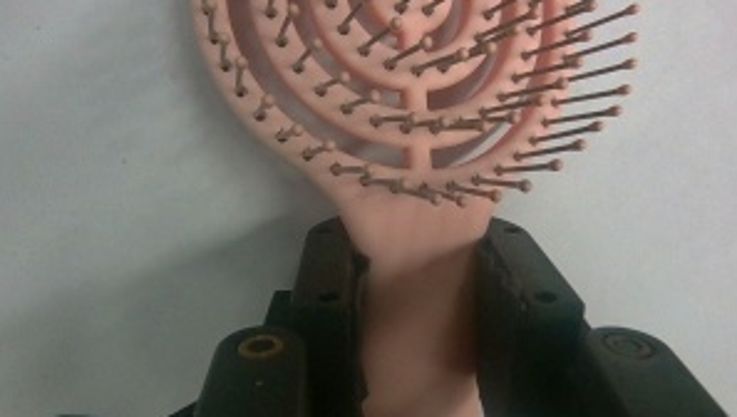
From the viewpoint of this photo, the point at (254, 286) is 10.6 centimetres away.
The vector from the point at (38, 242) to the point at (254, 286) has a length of 4.0 centimetres.
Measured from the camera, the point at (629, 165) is 12.4 centimetres away.
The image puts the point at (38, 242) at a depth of 9.6 centimetres.
